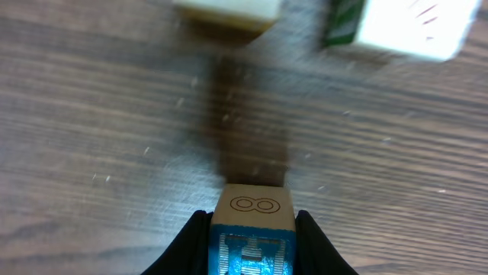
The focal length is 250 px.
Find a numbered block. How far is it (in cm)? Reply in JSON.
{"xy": [252, 247], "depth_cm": 7.7}
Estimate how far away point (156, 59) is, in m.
0.100
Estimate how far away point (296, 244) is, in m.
0.078
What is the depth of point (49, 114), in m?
0.106
